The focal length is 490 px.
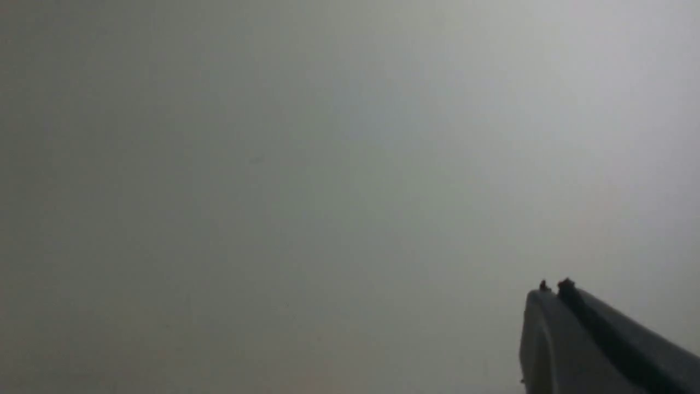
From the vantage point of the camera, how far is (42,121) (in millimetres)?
612

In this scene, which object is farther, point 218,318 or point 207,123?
point 218,318

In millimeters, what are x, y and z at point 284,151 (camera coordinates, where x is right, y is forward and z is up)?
(-97, 626, 69)

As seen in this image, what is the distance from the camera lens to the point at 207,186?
0.634 m

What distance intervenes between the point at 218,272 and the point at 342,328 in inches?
7.25

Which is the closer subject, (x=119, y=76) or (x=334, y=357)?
(x=119, y=76)

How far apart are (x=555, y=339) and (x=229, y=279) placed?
615 mm

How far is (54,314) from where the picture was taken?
0.661 meters

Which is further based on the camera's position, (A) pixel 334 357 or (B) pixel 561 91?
(A) pixel 334 357

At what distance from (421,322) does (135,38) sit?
51.5cm

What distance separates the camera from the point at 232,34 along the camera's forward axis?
594 mm

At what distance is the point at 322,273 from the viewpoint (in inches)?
26.23

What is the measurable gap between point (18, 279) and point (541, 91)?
28.14 inches

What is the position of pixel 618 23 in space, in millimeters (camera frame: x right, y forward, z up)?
(316, 611, 224)

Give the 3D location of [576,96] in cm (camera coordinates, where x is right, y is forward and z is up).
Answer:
(27.1, 62.7, 13.8)

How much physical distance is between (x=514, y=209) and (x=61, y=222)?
1.924ft

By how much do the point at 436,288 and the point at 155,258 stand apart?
1.236ft

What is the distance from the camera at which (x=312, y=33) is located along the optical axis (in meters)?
0.597

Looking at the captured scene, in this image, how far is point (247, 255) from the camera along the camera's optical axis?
2.153 feet

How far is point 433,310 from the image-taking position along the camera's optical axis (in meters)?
0.687

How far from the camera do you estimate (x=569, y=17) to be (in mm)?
608
